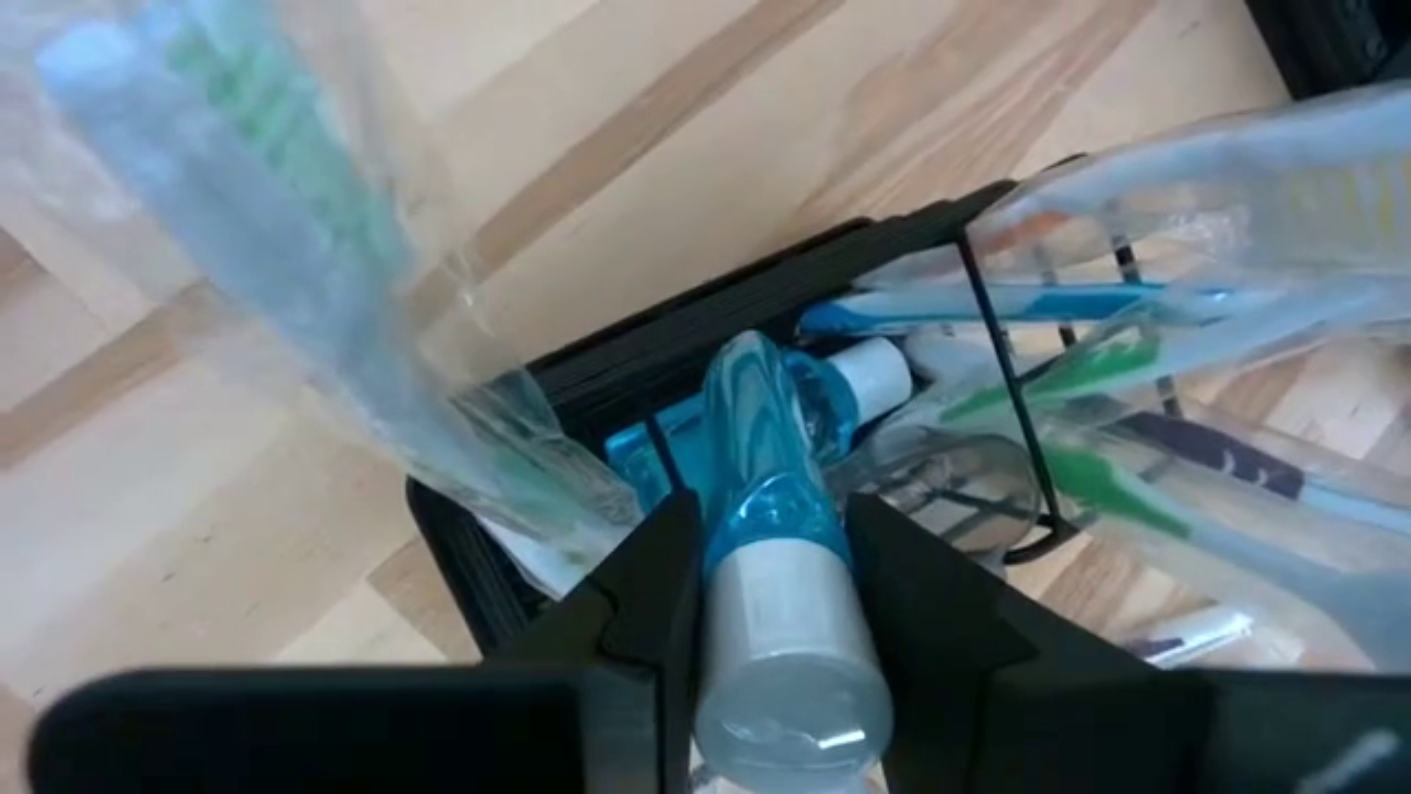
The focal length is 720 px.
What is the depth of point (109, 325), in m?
0.179
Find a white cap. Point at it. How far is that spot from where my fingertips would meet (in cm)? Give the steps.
Where the fingertips would meet: pixel (775, 520), depth ≈ 10.9 cm
White cap: pixel (796, 698), depth ≈ 7.5 cm
Ahead = object depth − fingertip depth = 7.5 − 10.9 = -3.4 cm
Right of the fingertips ≈ -0.1 cm
Down from the fingertips ≈ 1.3 cm
Straight-line distance = √(ahead² + right² + down²) = √((-3.4)² + (-0.1)² + 1.3²) = 3.6 cm
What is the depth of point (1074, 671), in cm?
5.8
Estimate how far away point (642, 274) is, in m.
0.223
